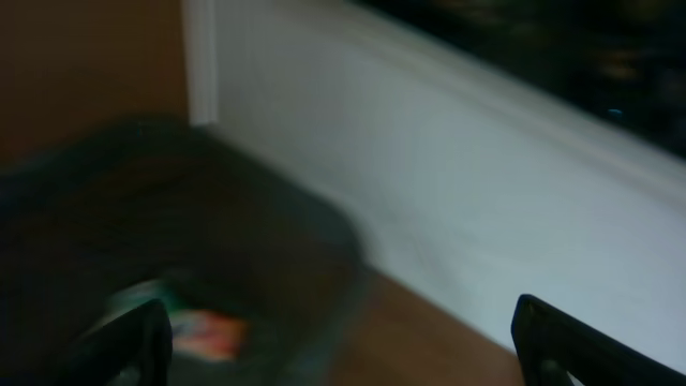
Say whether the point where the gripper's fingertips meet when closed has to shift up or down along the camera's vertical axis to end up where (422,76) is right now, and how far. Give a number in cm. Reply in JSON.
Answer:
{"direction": "up", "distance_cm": 18.1}

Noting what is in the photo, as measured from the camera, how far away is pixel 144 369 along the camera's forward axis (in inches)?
3.32

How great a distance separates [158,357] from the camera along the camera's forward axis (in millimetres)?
90

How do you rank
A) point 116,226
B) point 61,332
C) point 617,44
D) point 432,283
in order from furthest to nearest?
point 432,283
point 116,226
point 61,332
point 617,44

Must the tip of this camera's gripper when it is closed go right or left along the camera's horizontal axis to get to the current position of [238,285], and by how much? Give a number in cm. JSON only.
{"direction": "left", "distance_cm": 15.8}

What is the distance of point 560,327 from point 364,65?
43.3 centimetres

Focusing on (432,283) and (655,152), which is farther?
(432,283)

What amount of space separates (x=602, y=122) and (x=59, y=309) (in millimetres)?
680

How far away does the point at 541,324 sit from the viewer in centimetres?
8.3

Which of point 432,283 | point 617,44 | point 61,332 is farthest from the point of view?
point 432,283

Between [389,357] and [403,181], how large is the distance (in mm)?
282

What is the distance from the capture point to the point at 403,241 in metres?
0.59

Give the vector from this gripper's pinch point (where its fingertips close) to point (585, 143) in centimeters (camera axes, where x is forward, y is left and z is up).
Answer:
(29.5, -27.4, 9.2)

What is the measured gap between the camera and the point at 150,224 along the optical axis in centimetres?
50.2

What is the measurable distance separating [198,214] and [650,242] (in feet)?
1.92

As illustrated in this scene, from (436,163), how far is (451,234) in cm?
12.0

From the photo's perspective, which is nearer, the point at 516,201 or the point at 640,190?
the point at 640,190

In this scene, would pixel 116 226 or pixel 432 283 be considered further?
pixel 432 283

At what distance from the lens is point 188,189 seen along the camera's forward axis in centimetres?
50.9

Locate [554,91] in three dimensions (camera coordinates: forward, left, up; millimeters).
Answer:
(416, -254, 124)

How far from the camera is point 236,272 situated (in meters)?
0.52

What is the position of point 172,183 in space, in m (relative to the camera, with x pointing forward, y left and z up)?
(0.505, 0.251, 0.015)

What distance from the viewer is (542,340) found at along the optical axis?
82 mm

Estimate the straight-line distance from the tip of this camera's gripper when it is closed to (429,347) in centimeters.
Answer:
55.6

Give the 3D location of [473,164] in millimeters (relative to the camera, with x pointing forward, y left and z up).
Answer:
(458, -170, 39)

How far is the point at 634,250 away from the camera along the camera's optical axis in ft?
1.36

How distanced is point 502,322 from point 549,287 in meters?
0.12
